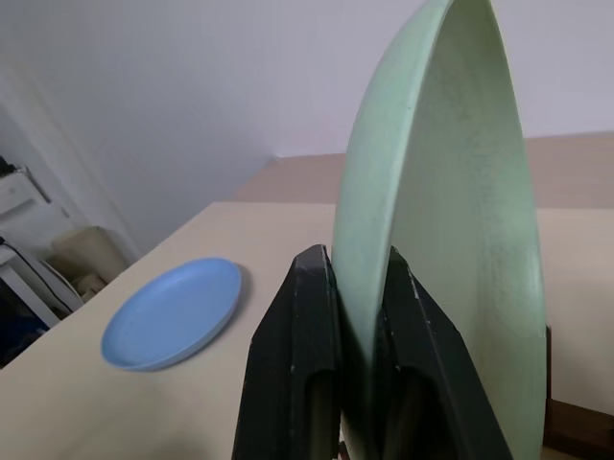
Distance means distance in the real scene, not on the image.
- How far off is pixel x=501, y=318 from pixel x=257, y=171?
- Around 0.808 m, point to point.
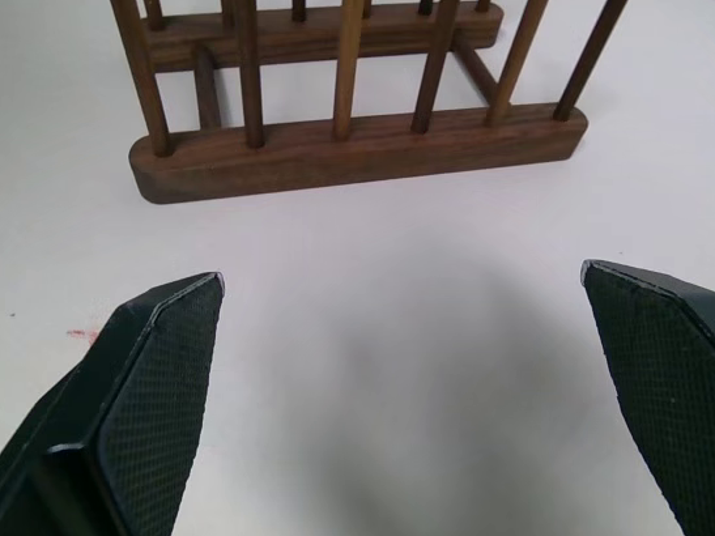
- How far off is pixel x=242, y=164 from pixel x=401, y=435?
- Around 0.121 m, point to point.
